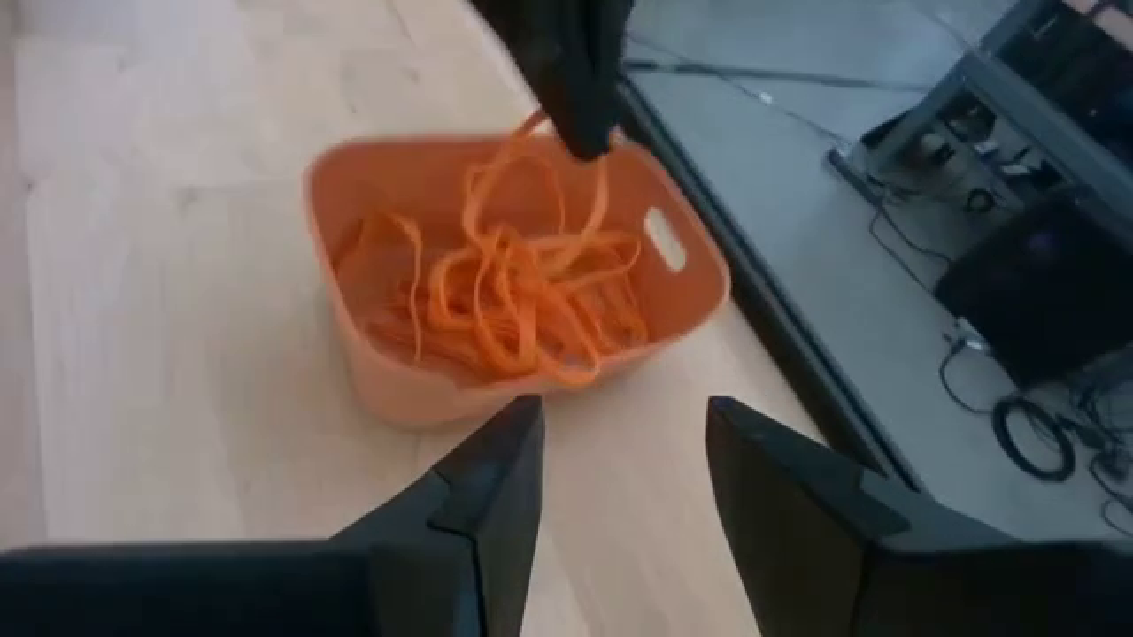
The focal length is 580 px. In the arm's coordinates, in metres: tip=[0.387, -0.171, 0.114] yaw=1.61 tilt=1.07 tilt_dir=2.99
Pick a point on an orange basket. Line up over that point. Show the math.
Orange basket: at (399, 176)
Where the gripper would land: (487, 579)
Error right in the picture: about -0.059 m
Error up in the picture: about 0.127 m
Picture right, in the arm's axes = (cos(yaw), sin(yaw)) = (cos(1.61), sin(1.61)) = (-0.039, 0.999)
Picture up, in the arm's axes = (-sin(yaw), cos(yaw)) = (-0.999, -0.039)
Move = error right * picture right + error up * picture up = -0.059 * (-0.039, 0.999) + 0.127 * (-0.999, -0.039) = (-0.125, -0.064) m
Goal = tip + move = (0.387, -0.171) + (-0.125, -0.064) = (0.262, -0.235) m
Distance to move = sqrt((-0.125)^2 + (-0.064)^2) = 0.140 m
Lined up to begin with (within 0.02 m)? 0.140 >= 0.02, so no
